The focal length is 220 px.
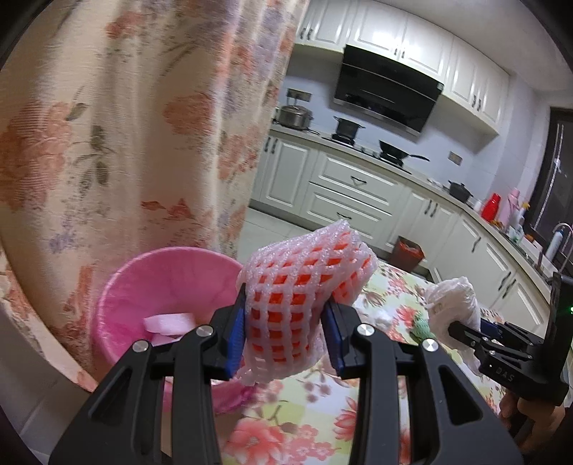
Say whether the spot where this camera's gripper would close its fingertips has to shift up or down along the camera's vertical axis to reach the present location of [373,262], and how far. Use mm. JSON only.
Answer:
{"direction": "up", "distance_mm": 21}

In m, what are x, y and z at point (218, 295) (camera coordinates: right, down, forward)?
(-0.119, 0.108, 0.376)

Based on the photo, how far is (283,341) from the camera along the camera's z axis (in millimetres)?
101

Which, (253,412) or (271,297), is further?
(253,412)

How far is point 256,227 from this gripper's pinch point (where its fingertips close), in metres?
1.689

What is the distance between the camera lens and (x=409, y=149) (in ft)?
6.048

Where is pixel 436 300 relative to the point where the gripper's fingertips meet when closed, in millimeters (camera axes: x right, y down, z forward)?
(169, 38, 65)

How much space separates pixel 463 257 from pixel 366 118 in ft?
5.087

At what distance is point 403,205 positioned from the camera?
1.606 meters

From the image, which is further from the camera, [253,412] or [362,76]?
[362,76]

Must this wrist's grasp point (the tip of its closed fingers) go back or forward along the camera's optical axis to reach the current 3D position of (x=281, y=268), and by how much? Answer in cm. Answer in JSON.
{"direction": "back", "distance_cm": 2.5}

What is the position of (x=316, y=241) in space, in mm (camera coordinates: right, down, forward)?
(16, 3, 111)

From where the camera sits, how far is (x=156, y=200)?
11.75 inches

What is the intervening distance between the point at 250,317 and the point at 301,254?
4.0 cm

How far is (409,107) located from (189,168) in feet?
6.727

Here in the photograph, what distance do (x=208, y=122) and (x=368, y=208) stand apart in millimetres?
1635

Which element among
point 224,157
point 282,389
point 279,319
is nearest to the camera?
point 279,319

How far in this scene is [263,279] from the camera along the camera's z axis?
0.104 m

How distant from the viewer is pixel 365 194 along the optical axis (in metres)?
1.671

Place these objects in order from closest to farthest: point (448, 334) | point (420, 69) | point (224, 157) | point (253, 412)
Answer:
point (448, 334), point (253, 412), point (224, 157), point (420, 69)

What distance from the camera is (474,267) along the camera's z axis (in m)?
1.084

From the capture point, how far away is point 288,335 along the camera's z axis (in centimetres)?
10.0

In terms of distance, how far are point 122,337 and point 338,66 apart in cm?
246.7

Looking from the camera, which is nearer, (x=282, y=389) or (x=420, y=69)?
(x=282, y=389)

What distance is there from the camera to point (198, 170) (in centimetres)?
31.5

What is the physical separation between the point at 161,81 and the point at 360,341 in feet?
1.092

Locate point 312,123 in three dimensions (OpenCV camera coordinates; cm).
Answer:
(27.3, -114.3, 203.0)
